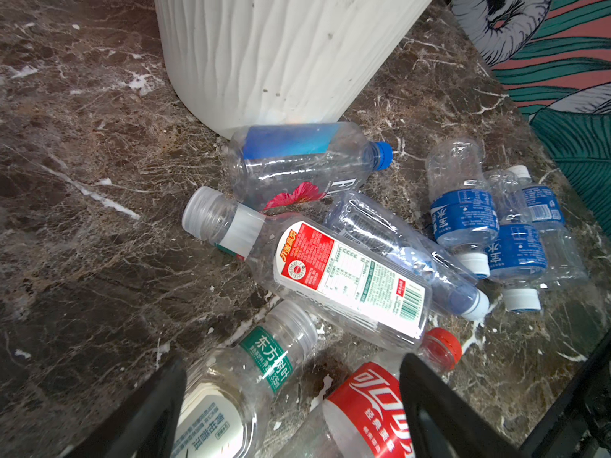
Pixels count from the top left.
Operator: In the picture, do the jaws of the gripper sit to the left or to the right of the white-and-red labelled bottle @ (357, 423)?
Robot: left
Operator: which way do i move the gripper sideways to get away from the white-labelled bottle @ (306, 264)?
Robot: left
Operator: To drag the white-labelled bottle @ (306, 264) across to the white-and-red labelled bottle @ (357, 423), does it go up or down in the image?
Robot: down
